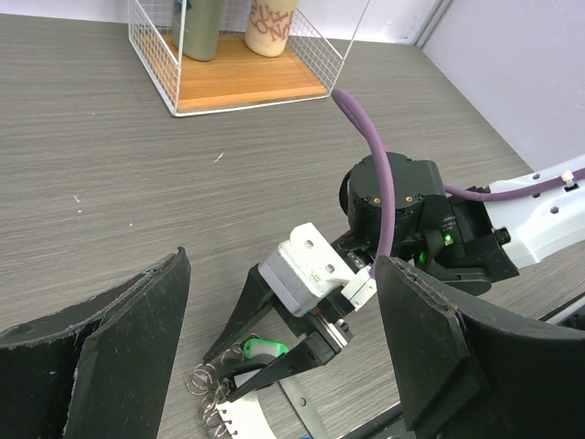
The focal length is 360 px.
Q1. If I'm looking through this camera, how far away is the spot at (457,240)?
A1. Maybe 11.3 inches.

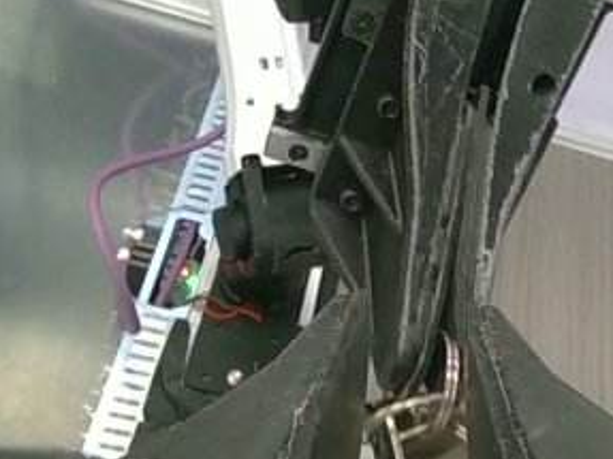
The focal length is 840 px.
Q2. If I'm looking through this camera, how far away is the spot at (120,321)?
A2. Maybe 24.5 inches.

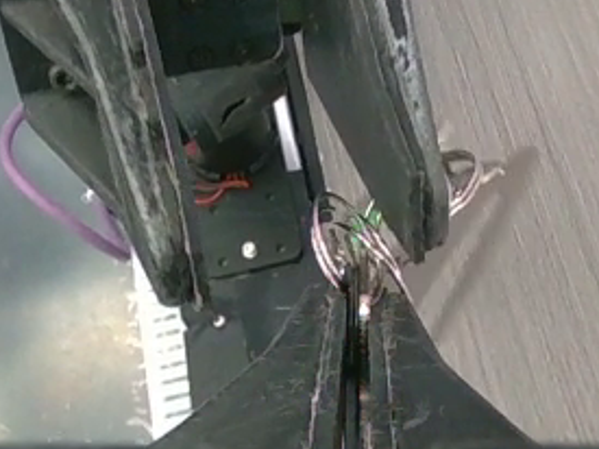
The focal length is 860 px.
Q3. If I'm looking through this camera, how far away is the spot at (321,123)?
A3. Maybe 24.4 inches.

